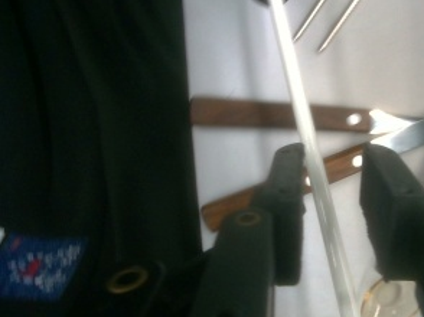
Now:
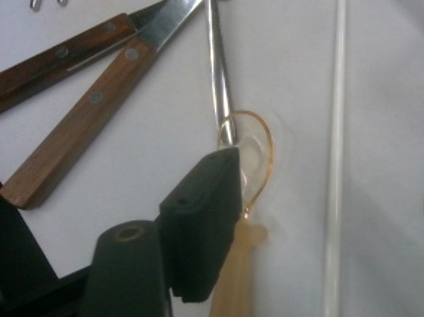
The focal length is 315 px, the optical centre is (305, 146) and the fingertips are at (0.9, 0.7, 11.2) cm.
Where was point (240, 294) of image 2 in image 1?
out of view
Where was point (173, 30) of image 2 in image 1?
[403, 150]
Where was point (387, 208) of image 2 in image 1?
out of view
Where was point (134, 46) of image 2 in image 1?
[363, 153]
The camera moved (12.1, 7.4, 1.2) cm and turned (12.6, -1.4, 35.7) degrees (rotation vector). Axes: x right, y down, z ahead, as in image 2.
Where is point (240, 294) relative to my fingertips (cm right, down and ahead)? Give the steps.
Match in image 1: out of view, so can't triangulate
Estimated depth ≈ 13.0 cm
Right of the camera = (x − centre x) × depth / focal length = (240 − 305) × 13.0 / 315 = -2.7 cm
Down from the camera = (y − centre y) × depth / focal length = (294 − 146) × 13.0 / 315 = 6.1 cm
Offset = (right, down, depth) − fingertips = (-2.7, 6.1, 13.0) − (0.9, 0.7, 11.2) = (-3.6, 5.4, 1.8) cm
Would closing now pinch that exact spot? no
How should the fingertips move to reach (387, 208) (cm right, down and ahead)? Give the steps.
Match in image 1: out of view, so can't triangulate
Estimated depth ≈ 14.7 cm
Right of the camera = (x − centre x) × depth / focal length = (387 − 305) × 14.7 / 315 = 3.8 cm
Down from the camera = (y − centre y) × depth / focal length = (208 − 146) × 14.7 / 315 = 2.9 cm
Offset = (right, down, depth) − fingertips = (3.8, 2.9, 14.7) − (0.9, 0.7, 11.2) = (2.9, 2.2, 3.5) cm
Would closing now pinch that exact spot? no
